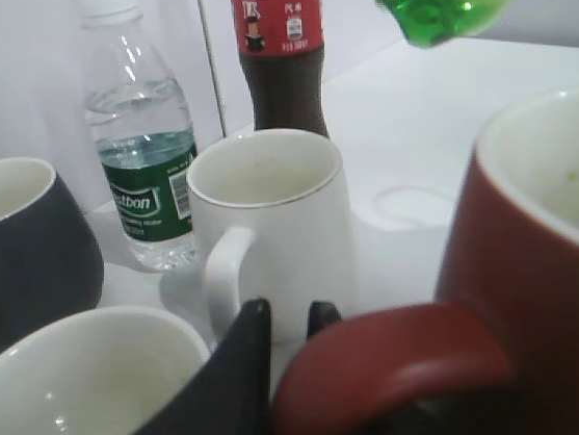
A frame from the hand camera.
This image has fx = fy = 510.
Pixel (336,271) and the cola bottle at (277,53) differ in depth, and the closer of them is pixel (336,271).
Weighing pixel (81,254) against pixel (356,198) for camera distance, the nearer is pixel (81,254).
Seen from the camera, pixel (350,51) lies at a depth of 58.3 cm.
